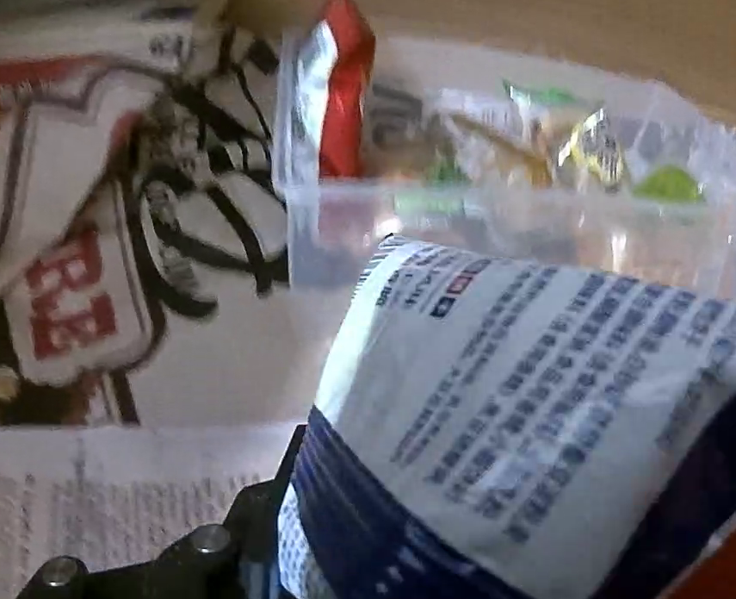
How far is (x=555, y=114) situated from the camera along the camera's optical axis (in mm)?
259

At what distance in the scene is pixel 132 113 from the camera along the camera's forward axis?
0.707 feet

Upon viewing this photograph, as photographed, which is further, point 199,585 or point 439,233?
point 439,233

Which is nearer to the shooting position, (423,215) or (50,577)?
(50,577)

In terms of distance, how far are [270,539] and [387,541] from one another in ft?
0.10

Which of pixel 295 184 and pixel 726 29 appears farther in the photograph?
pixel 726 29

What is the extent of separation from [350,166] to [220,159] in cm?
11.0

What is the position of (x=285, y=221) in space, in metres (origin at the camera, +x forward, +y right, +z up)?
(0.261, -0.042, 0.039)

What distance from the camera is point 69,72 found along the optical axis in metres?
0.21

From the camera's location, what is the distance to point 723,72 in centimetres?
38.2

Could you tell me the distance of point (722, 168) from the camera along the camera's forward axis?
25.5 centimetres

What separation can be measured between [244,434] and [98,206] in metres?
0.14

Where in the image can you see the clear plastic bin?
(339, 228)

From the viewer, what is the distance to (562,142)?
0.829ft

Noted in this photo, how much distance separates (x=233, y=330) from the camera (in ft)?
0.68

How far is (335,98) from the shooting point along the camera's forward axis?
187 mm

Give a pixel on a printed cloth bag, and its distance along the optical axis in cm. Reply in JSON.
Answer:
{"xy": [99, 228], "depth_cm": 22.7}

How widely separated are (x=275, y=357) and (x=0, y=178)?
16.0cm

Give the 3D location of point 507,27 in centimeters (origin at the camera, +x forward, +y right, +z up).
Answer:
(35.1, 10.0, 20.6)
